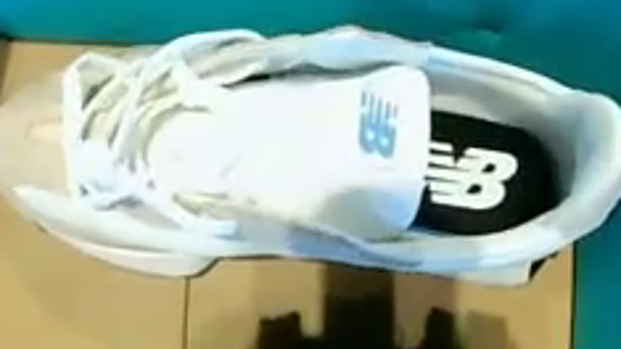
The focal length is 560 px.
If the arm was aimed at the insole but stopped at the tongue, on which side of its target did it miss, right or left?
left
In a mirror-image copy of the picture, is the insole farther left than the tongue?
yes
